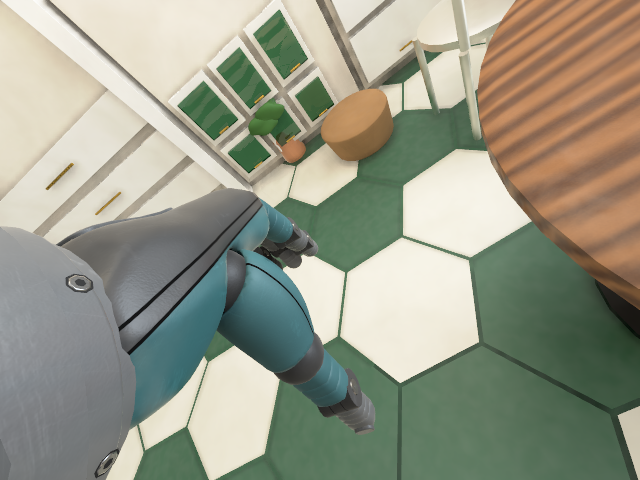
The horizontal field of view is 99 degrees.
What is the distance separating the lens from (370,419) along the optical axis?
0.435ft

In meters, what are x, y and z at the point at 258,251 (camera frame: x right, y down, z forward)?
(-0.046, 0.009, 0.204)

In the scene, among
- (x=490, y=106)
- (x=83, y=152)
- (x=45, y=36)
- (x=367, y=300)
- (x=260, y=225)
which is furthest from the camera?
(x=83, y=152)

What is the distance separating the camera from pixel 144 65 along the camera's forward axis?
4.984 ft

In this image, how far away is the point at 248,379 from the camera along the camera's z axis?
52.12 inches

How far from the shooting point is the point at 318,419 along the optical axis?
1.057m

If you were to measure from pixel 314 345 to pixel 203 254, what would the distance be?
2.32 inches

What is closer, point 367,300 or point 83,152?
point 367,300

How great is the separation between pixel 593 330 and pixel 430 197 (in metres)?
0.735

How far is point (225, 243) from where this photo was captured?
88 millimetres

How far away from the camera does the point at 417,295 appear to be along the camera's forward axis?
1.096 metres

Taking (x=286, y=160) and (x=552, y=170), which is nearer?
(x=552, y=170)

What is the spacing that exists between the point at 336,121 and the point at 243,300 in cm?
176.2

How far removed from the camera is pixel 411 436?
34.60 inches

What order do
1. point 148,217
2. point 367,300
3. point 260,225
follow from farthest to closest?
point 367,300, point 260,225, point 148,217

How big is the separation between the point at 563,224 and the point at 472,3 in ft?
4.070

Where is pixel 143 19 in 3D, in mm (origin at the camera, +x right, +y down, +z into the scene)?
(-896, -1120, 1398)

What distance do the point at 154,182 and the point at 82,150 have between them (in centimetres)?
40.8

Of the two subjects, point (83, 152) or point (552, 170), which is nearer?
point (552, 170)

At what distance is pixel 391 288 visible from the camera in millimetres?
1170

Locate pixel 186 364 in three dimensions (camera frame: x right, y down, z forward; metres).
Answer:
(-0.032, 0.029, 0.065)

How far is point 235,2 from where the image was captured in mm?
1454

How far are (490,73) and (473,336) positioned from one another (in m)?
0.794
